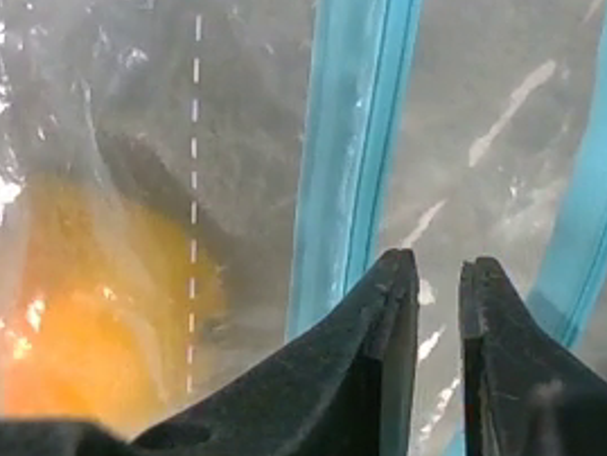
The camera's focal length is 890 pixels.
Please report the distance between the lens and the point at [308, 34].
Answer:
22.4 cm
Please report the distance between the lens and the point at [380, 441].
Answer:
9.9 cm
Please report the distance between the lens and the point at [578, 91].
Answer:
18.7 cm
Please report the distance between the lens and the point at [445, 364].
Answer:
21.4 cm
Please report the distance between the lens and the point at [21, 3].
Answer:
27.2 cm
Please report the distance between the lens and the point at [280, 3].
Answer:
22.6 cm
